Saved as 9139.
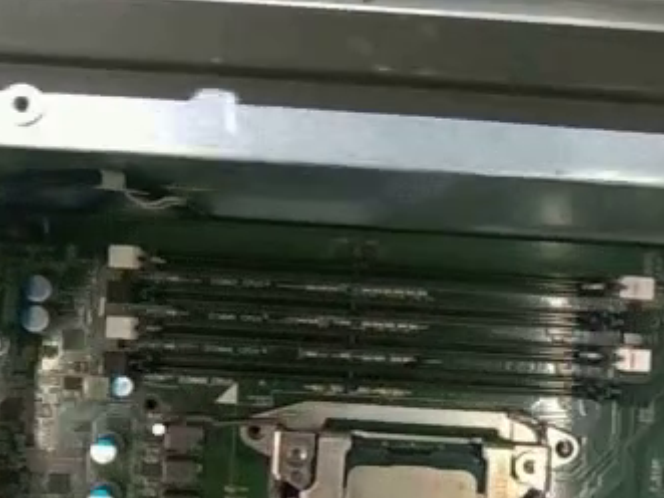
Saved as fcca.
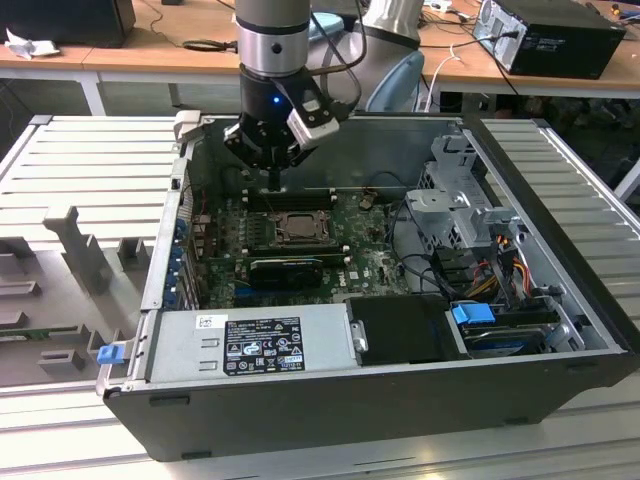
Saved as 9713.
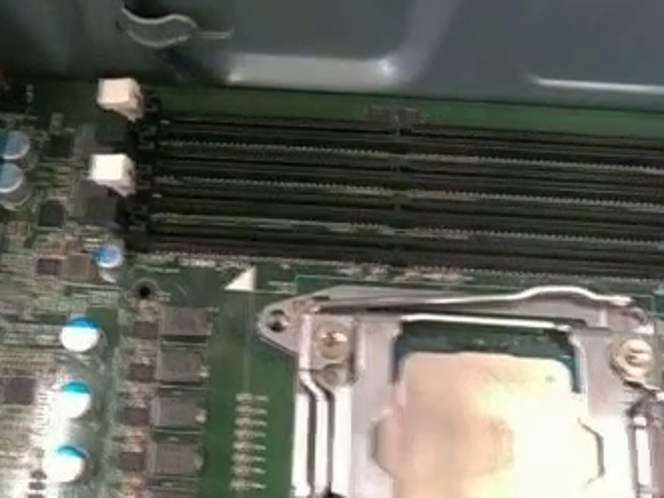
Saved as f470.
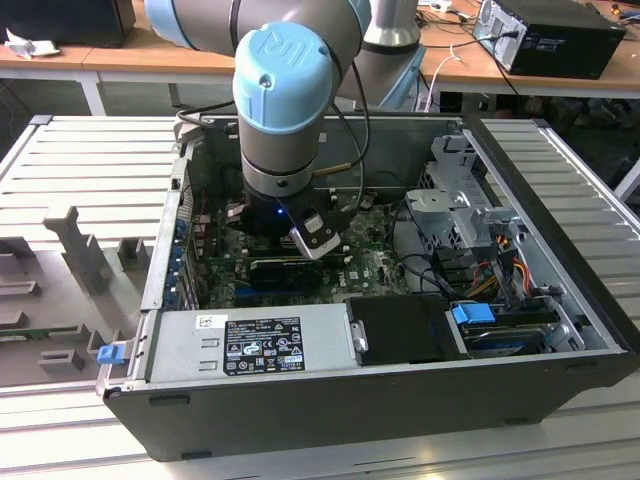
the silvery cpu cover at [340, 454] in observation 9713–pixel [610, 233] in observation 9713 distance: 0.086 m
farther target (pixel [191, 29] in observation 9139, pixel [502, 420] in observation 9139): pixel [502, 420] in observation 9139
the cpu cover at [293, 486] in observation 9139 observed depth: 0.235 m
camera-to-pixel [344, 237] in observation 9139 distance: 0.244 m
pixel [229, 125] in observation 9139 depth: 0.095 m
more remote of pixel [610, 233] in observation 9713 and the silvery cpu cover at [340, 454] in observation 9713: pixel [610, 233] in observation 9713
